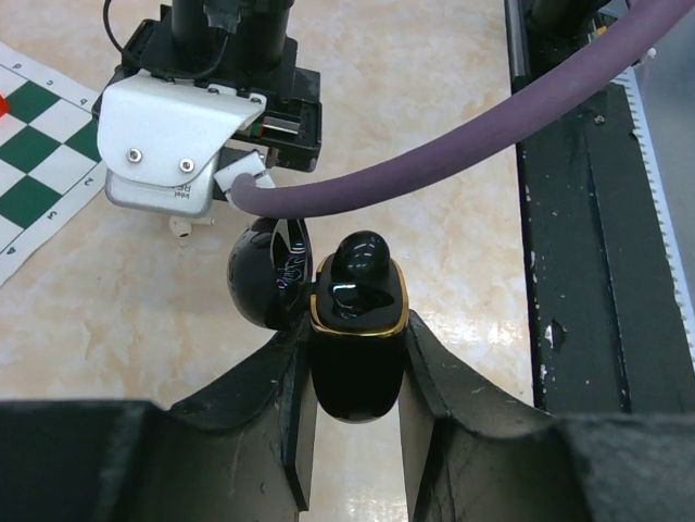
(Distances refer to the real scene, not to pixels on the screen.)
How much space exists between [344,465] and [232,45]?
0.815 feet

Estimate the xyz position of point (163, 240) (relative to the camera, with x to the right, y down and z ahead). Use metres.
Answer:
(-0.138, -0.015, 0.355)

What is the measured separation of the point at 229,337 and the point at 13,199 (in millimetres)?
202

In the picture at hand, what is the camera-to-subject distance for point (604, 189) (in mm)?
407

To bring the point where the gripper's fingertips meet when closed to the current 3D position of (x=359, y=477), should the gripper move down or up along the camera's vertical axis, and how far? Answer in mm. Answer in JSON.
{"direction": "down", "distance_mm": 116}

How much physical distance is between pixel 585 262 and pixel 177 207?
0.32 metres

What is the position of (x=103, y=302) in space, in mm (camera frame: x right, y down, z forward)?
(-170, 29, 329)

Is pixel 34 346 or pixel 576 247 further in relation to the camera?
pixel 576 247

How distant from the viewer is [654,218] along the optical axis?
397 mm

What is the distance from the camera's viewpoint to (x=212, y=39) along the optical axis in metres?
0.22

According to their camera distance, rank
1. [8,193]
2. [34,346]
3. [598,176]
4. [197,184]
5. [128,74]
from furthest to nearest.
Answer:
[598,176] → [8,193] → [34,346] → [128,74] → [197,184]

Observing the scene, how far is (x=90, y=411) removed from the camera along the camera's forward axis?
0.03 metres

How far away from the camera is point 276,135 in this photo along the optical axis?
0.24 metres

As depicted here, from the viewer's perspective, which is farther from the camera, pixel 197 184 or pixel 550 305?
pixel 550 305

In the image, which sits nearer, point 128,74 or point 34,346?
point 128,74

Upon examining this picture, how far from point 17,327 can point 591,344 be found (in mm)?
404

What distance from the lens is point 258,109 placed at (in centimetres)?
21.3

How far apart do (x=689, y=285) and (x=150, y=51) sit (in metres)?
0.42

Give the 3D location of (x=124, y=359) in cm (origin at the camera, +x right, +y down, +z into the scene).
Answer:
(-14.8, 6.5, 31.3)

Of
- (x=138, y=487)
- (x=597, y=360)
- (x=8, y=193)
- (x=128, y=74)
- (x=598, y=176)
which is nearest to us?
(x=138, y=487)

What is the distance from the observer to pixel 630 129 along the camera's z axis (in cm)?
44.3

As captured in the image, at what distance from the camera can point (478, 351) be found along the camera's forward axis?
33.6cm

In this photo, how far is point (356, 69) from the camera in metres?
0.46

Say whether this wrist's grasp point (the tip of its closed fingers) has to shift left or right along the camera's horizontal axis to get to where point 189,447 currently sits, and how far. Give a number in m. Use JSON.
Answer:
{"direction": "left", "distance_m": 0.018}

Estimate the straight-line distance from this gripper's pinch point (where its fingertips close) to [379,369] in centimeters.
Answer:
4.8

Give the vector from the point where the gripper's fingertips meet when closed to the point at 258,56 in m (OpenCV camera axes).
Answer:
(-0.047, -0.122, 0.086)

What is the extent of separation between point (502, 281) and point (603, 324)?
0.268 feet
